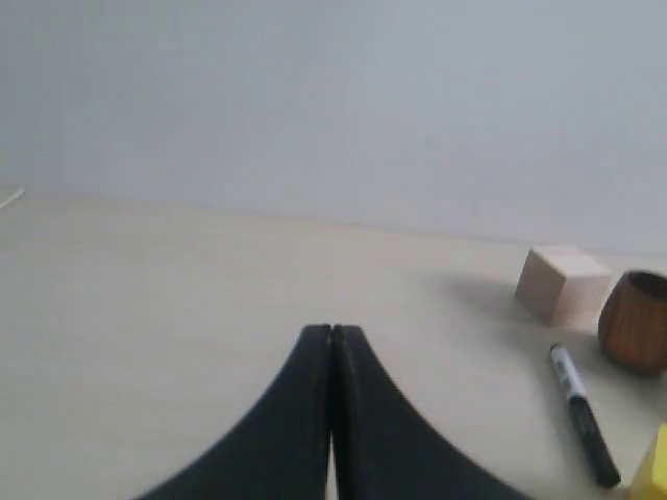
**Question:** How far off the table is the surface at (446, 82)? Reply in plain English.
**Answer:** Its height is 20.3 cm.

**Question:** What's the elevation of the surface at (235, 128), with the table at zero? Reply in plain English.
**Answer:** It's 11.6 cm up.

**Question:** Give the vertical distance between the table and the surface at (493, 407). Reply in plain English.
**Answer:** Its height is 0.0 cm.

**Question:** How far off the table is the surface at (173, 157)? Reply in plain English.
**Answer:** It's 6.9 cm up.

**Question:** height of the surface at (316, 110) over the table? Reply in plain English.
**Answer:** Its height is 15.1 cm.

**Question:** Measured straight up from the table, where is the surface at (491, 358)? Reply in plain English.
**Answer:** It's 0.0 cm up.

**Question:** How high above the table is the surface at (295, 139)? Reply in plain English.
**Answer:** It's 11.2 cm up.

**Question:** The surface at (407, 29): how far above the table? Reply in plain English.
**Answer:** Its height is 25.5 cm.

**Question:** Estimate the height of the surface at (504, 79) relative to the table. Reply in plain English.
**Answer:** It's 21.4 cm up.

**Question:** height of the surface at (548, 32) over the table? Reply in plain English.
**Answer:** Its height is 27.1 cm.

